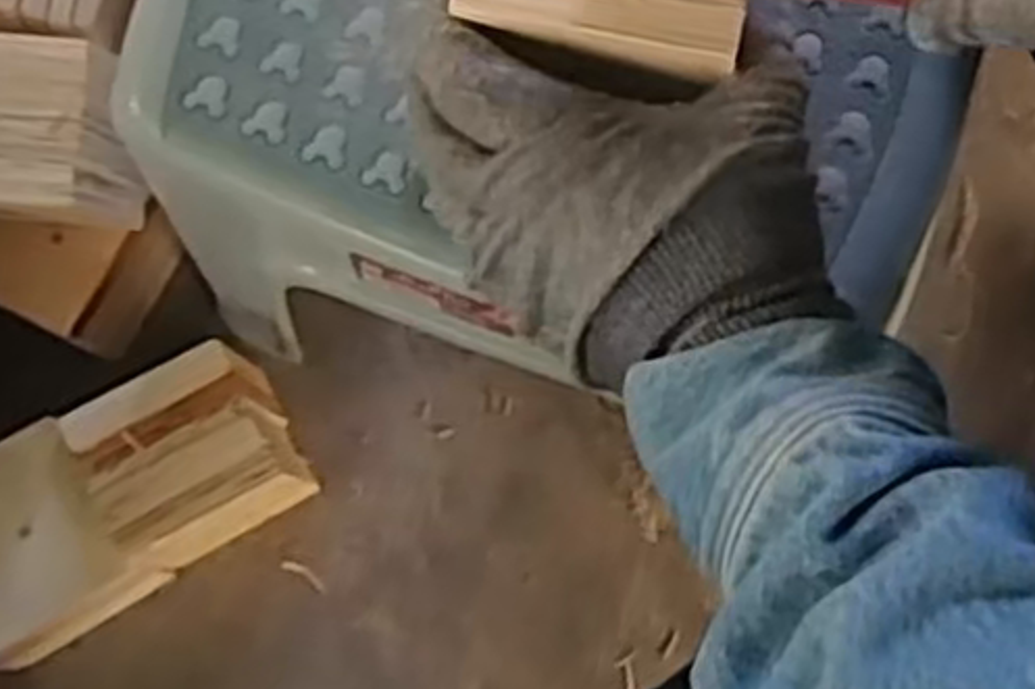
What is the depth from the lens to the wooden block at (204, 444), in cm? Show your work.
Opposite edges: (92, 509), (283, 410)
Actual span across the line of sight ≈ 11.6 cm
Apparent span = √((283 - 92)² + (509 - 410)²) = 215 px
Focal length ≈ 1390 px
Distance from the camera = focal length × actual span / apparent span = 1390 × 11.6 / 215 = 75.0 cm
